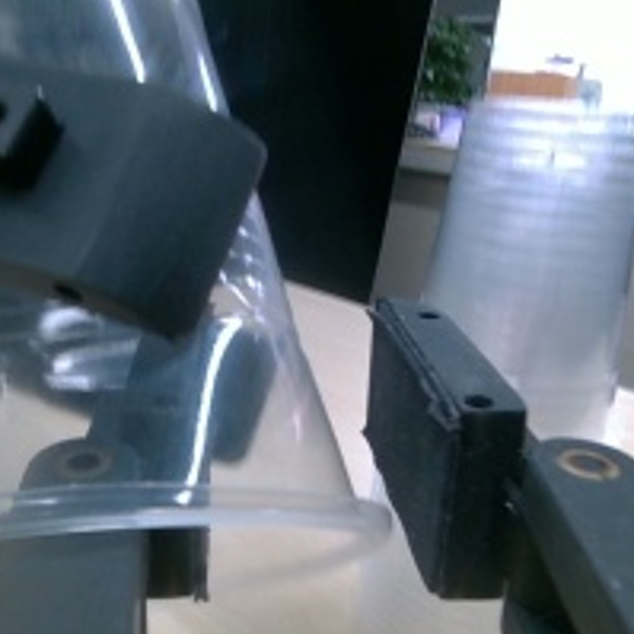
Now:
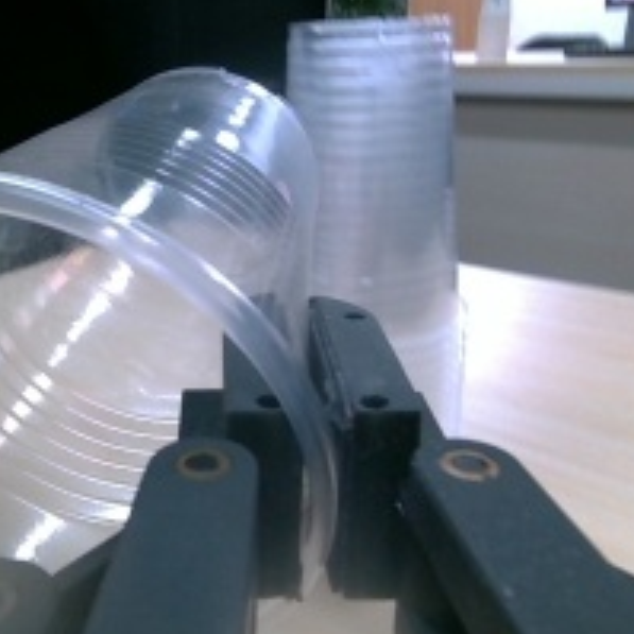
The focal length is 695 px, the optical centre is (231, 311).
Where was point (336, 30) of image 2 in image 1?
[525, 110]
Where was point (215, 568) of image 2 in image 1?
on the gripper
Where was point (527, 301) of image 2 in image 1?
[622, 415]
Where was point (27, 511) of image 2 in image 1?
hidden
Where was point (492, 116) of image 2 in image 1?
hidden
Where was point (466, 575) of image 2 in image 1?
on the gripper
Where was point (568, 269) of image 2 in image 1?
[633, 380]
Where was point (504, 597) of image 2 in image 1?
on the gripper
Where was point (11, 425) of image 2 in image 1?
hidden
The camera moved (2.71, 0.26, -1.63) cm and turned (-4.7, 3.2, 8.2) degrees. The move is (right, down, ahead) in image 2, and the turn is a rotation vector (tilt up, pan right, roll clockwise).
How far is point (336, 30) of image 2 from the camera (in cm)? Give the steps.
In image 1: (525, 110)
Lens distortion: small
Without the rotation = (525, 110) rotated by (4.7, -3.2, -8.2) degrees = (453, 14)
Parallax in x = 453 − 336 = 117 px
Pixels from centre = 453 − 231 = 222 px
Depth = (focal length × move right − pixels from centre × move ahead) / parallax = (695 × 2.71 − 222 × (-1.63)) / 117 = (1883.45 − (-361.86)) / 117 = 2245.31 / 117 = 19.2 cm
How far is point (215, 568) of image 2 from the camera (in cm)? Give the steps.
In image 1: it moves with the camera, so can't triangulate
Depth by eye ≈ 5.6 cm
